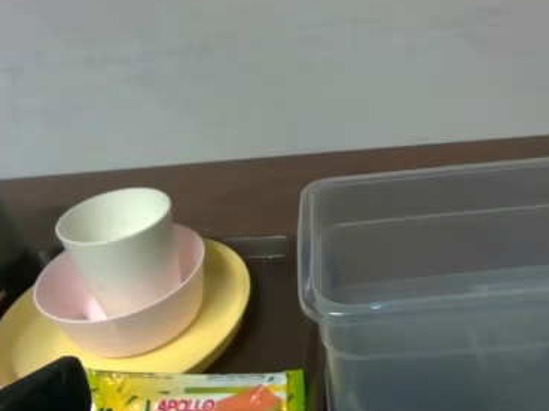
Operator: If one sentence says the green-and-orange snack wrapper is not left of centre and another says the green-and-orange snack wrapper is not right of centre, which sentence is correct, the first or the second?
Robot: The second.
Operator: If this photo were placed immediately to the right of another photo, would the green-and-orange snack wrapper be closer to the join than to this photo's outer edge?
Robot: Yes.
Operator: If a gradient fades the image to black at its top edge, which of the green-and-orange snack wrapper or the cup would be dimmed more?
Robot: The cup.
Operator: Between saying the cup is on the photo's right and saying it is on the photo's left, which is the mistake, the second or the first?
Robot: The first.
